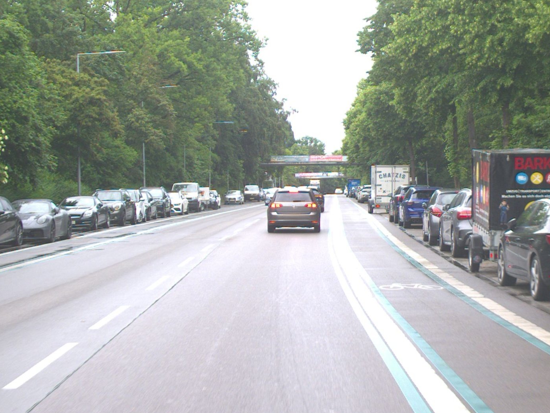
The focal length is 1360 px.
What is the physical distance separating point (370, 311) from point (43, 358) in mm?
5842

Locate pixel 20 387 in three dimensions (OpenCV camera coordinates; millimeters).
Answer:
(-1966, 1393, 10552)

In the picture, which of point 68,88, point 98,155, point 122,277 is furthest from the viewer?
point 98,155

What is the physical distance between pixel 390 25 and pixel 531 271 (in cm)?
3714

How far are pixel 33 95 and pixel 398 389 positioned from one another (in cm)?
3844

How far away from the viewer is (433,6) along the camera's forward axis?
47381mm

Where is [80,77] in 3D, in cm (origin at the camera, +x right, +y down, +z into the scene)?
(-925, -609, 6478)

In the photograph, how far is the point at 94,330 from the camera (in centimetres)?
1481

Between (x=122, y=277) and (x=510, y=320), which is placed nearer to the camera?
(x=510, y=320)

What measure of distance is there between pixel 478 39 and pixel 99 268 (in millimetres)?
22915

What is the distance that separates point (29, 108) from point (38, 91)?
3.14 feet

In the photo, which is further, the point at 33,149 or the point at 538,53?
the point at 33,149

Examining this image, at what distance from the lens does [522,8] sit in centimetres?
4522

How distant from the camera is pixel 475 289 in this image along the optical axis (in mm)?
20393

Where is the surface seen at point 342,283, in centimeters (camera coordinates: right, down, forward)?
(109, 123, 2182)

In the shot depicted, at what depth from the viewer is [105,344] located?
13.1 meters

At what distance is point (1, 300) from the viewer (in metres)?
19.3

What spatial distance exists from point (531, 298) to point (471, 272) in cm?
504

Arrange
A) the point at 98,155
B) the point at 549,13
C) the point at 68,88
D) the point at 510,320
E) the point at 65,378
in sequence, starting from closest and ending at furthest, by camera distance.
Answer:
the point at 65,378 < the point at 510,320 < the point at 549,13 < the point at 68,88 < the point at 98,155

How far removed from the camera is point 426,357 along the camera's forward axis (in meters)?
12.4

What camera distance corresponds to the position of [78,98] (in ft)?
209

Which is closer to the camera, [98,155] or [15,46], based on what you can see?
[15,46]

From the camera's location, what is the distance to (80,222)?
142ft
